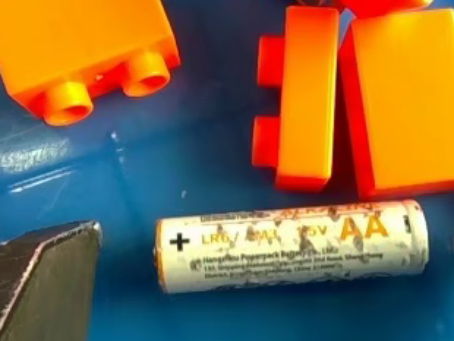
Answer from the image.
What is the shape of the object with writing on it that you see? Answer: It is a long, thin cylinder.
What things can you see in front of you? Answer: I can see a worn AA battery, several orange toy bricks, and a dark gripper finger over a blue surface.
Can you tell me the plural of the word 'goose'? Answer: The plural of 'goose' is 'geese'.
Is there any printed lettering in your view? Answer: Yes, there is printed lettering in view.
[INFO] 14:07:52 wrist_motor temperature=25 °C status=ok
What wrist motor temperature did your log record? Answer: 25 °C
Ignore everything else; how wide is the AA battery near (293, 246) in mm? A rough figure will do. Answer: 13 mm
